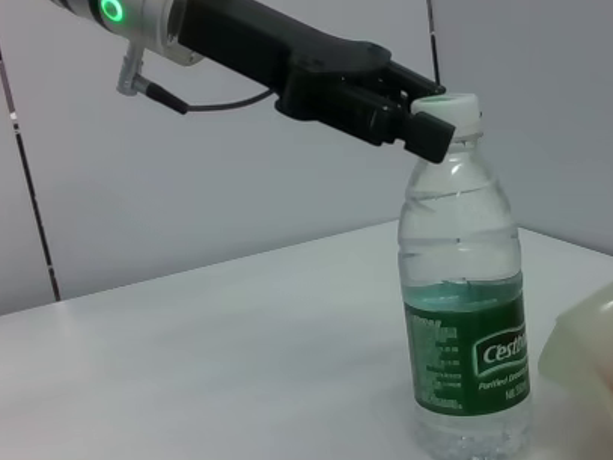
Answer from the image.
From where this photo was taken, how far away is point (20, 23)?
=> 80.4 centimeters
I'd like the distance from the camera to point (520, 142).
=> 81.7 centimeters
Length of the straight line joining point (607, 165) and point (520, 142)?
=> 11.9 centimeters
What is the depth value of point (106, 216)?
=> 86.1 centimeters
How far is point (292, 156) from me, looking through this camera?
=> 89.9 centimeters
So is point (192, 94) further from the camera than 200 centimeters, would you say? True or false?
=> false
